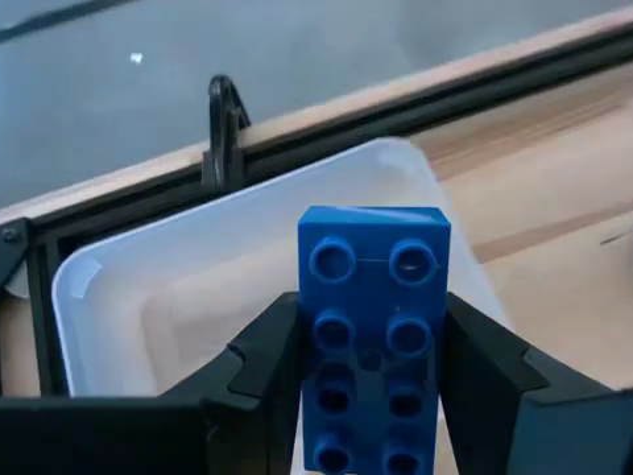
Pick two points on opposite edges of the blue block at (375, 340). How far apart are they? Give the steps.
Physical size: about 2.7 cm
Endpoints: (310, 340), (439, 340)
Apparent size = 439 - 310 = 129 px
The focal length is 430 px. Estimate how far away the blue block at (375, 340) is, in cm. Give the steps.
Depth = focal length * physical size / apparent size = 430 * 2.7 / 129 = 9.0 cm
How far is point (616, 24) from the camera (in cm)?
28.9
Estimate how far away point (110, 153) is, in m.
1.32
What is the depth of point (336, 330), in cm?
9.0
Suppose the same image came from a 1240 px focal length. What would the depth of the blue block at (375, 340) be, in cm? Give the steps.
Depth = focal length * physical size / apparent size = 1240 * 2.7 / 129 = 26.0 cm
